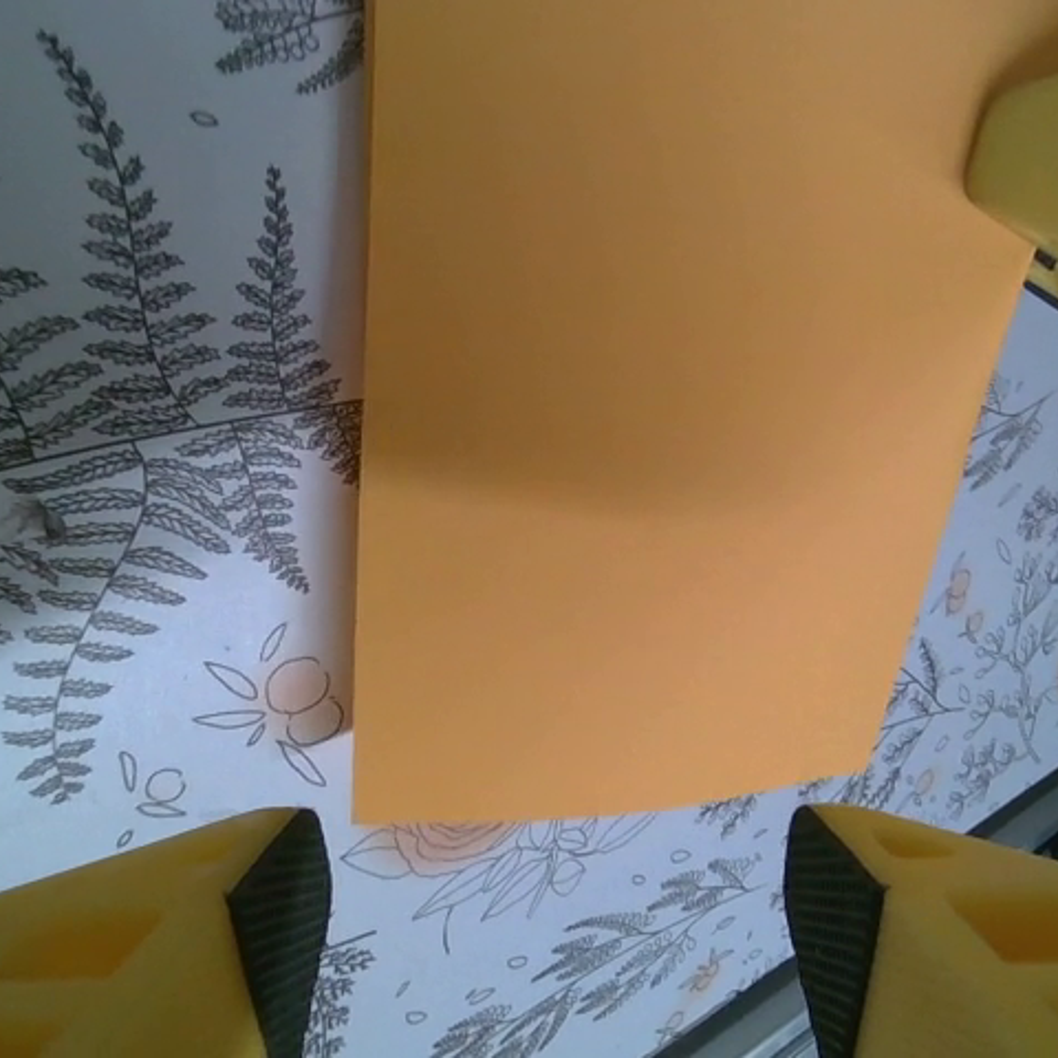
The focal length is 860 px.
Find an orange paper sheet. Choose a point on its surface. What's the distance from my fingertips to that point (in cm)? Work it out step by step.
Where the fingertips would meet: at (555, 844), depth ≈ 9.4 cm
Orange paper sheet: at (695, 292), depth ≈ 12.5 cm
Ahead = object depth − fingertip depth = 12.5 − 9.4 = 3.1 cm
Right of the fingertips ≈ 2.1 cm
Down from the fingertips ≈ -6.9 cm
Straight-line distance = √(ahead² + right² + down²) = √(3.1² + 2.1² + (-6.9)²) = 7.9 cm
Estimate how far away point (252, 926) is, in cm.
7.2
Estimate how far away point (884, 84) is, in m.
0.116
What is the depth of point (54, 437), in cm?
11.0
